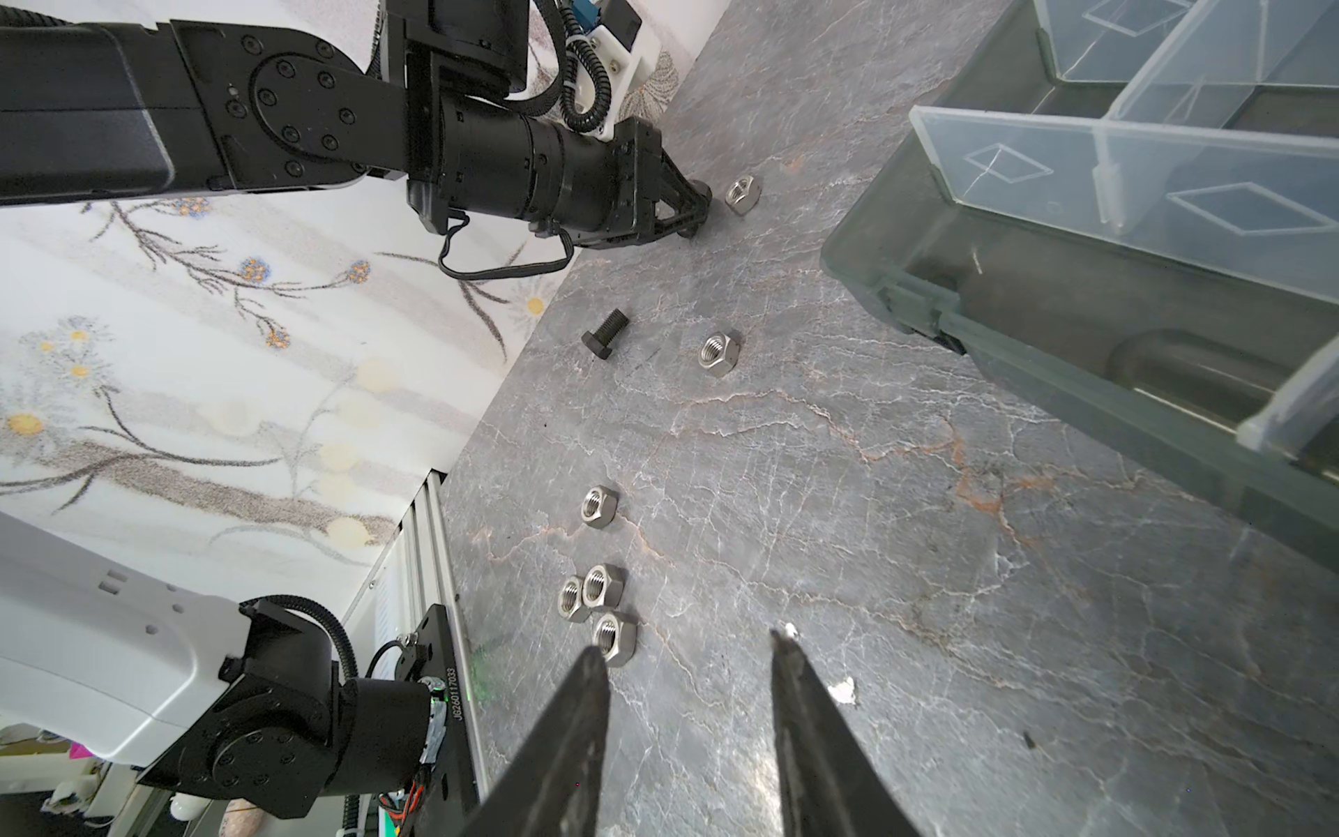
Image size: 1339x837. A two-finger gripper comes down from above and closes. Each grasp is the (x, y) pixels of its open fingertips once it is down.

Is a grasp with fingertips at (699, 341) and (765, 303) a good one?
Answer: No

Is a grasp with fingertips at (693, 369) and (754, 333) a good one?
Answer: Yes

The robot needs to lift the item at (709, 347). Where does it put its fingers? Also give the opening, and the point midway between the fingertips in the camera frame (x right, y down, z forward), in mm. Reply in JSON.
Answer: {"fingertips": [[701, 388], [744, 328]], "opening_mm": 45, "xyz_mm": [23, -26, 303]}

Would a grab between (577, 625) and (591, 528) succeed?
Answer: No

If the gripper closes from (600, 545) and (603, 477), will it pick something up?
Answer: Yes

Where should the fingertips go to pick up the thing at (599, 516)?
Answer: [[590, 545], [615, 475]]

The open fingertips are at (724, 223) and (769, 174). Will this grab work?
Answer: Yes

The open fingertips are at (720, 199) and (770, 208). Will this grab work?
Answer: No

